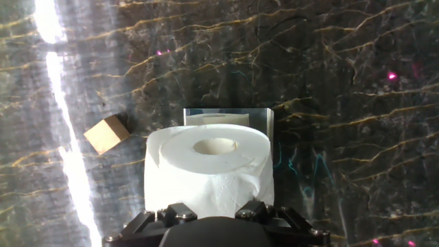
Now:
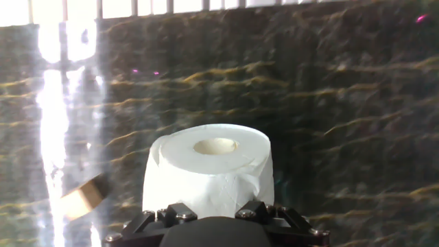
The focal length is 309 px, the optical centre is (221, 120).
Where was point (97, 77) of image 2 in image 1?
[105, 0]
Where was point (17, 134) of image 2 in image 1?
[31, 75]
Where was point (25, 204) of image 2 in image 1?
[51, 150]
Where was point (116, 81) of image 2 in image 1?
[126, 2]
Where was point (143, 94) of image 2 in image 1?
[155, 12]
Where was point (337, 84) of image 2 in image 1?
out of view
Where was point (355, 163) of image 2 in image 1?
[394, 54]
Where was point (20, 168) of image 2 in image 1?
[40, 112]
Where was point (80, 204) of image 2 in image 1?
[108, 135]
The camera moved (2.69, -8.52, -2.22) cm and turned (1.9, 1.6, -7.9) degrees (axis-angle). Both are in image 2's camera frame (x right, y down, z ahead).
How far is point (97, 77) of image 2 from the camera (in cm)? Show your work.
In image 1: (105, 0)
Lens distortion: small
Corrected for the turn = (105, 0) rotated by (-1.9, -1.6, 7.9) degrees = (114, -5)
Disparity in y = -5 - 77 = -82 px
Pixels from centre = -5 - 120 = -125 px
Depth = (focal length * move down - pixels from centre * move ahead) / disparity = (309 * (-8.52) - (-125) * (-2.22)) / (-82) = (-2632.68 - 277.5) / (-82) = -2910.18 / (-82) = 35.5 cm
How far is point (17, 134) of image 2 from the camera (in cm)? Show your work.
In image 1: (31, 75)
Lens distortion: small
Corrected for the turn = (31, 75) rotated by (-1.9, -1.6, 7.9) degrees = (27, 58)
Disparity in y = 58 - 134 = -76 px
Pixels from centre = 58 - 120 = -62 px
Depth = (focal length * move down - pixels from centre * move ahead) / disparity = (309 * (-8.52) - (-62) * (-2.22)) / (-76) = (-2632.68 - 137.64) / (-76) = -2770.32 / (-76) = 36.5 cm
